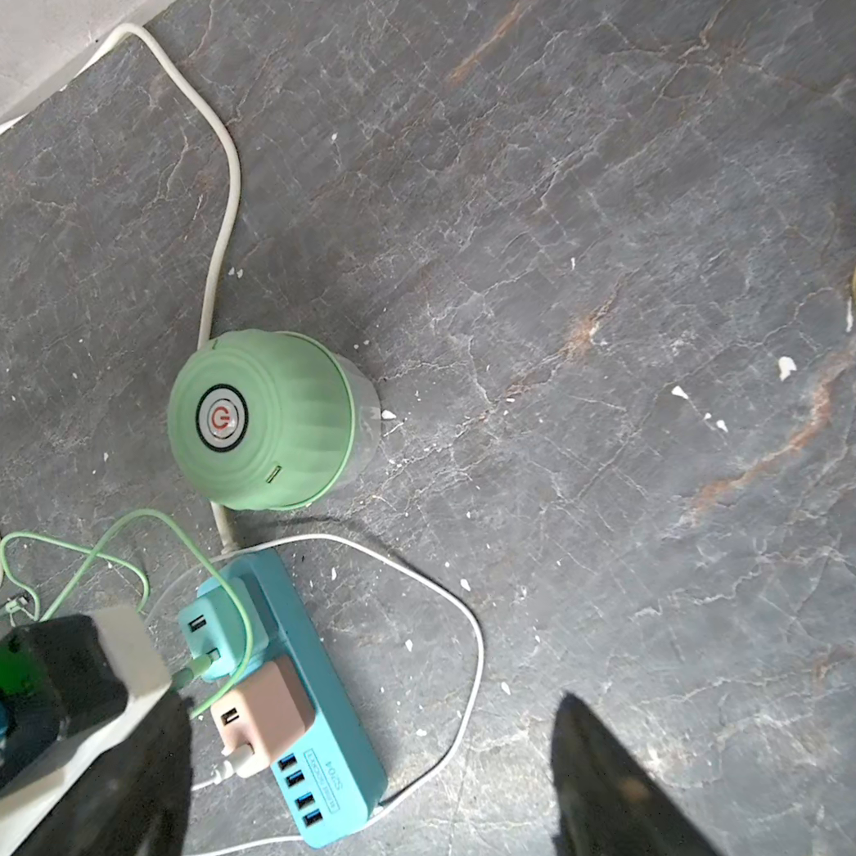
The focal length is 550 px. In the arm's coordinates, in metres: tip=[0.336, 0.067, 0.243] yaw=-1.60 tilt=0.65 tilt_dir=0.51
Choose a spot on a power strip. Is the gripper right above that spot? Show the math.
Power strip: pixel (332, 771)
Where the gripper would land: (528, 538)
Gap right in the image ≈ -0.106 m
Gap up in the image ≈ -0.125 m
Image right, in the arm's axes = (cos(yaw), sin(yaw)) = (cos(-1.60), sin(-1.60)) = (-0.029, -1.000)
Image up, in the arm's axes = (-sin(yaw), cos(yaw)) = (1.000, -0.029)
Move = gap right × image right + gap up × image up = -0.106 × (-0.029, -1.000) + (-0.125) × (1.000, -0.029) = (-0.122, 0.110) m
Target = tip + move = (0.336, 0.067) + (-0.122, 0.110) = (0.214, 0.177) m
Distance to move = √((-0.122)² + 0.110²) = 0.164 m
Lined up (within 0.02 m)? 0.164 ≥ 0.02, so no
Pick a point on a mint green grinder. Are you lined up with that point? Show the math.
Mint green grinder: pixel (272, 413)
Where the gripper would land: (528, 538)
Gap right in the image ≈ -0.097 m
Gap up in the image ≈ 0.058 m
Image right, in the arm's axes = (cos(yaw), sin(yaw)) = (cos(-1.60), sin(-1.60)) = (-0.029, -1.000)
Image up, in the arm's axes = (-sin(yaw), cos(yaw)) = (1.000, -0.029)
Move = gap right × image right + gap up × image up = -0.097 × (-0.029, -1.000) + 0.058 × (1.000, -0.029) = (0.061, 0.095) m
Target = tip + move = (0.336, 0.067) + (0.061, 0.095) = (0.397, 0.162) m
Distance to move = √(0.061² + 0.095²) = 0.113 m
Lined up (within 0.02 m)? 0.113 ≥ 0.02, so no
